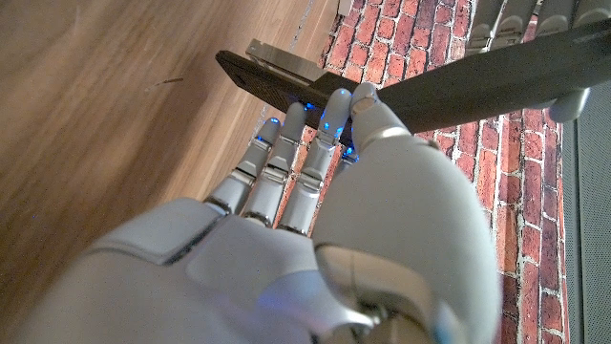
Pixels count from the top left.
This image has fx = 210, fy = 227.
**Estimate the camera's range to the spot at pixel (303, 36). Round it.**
47 centimetres

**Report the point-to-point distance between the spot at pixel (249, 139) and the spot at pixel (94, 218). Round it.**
24 centimetres

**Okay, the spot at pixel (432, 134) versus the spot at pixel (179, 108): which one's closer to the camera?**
The spot at pixel (179, 108)

